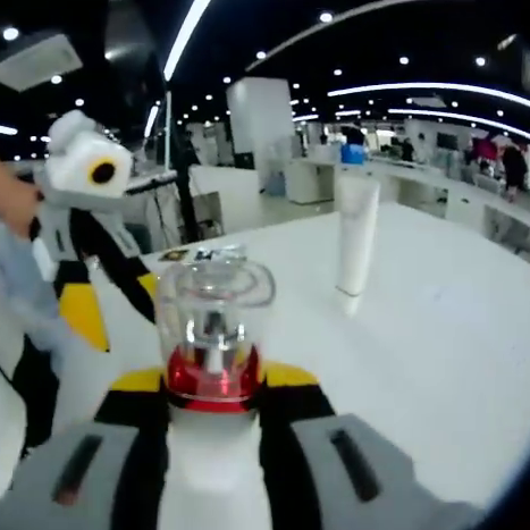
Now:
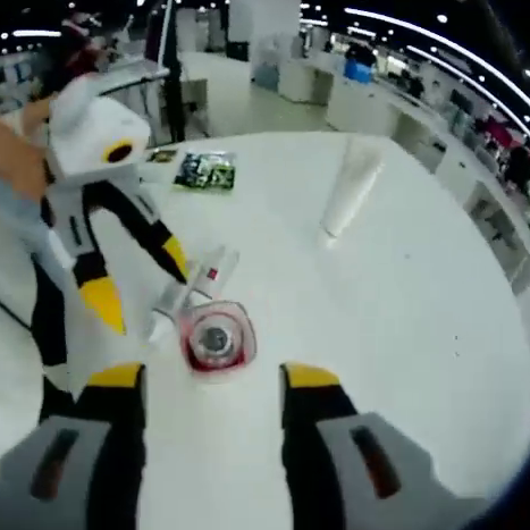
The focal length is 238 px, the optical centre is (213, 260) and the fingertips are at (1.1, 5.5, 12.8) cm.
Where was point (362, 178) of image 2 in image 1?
[364, 213]
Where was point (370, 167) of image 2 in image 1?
[366, 199]
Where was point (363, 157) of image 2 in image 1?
[359, 193]
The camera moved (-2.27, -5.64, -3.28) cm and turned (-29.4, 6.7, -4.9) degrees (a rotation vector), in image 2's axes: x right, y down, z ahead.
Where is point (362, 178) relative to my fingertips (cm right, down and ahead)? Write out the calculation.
Same point in image 1: (364, 213)
Lens distortion: too large to triangulate
Estimated depth ≈ 24.1 cm
Right of the camera ≈ 18.5 cm
Down from the camera ≈ -10.2 cm
Offset = (right, down, depth) − fingertips = (18.5, -10.2, 24.1) − (1.1, 5.5, 12.8) = (17.4, -15.7, 11.3) cm
Between the fingers? no
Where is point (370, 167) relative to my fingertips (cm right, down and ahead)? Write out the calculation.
Same point in image 1: (366, 199)
Lens distortion: too large to triangulate
Estimated depth ≈ 22.4 cm
Right of the camera ≈ 18.8 cm
Down from the camera ≈ -11.2 cm
Offset = (right, down, depth) − fingertips = (18.8, -11.2, 22.4) − (1.1, 5.5, 12.8) = (17.7, -16.7, 9.6) cm
Between the fingers? no
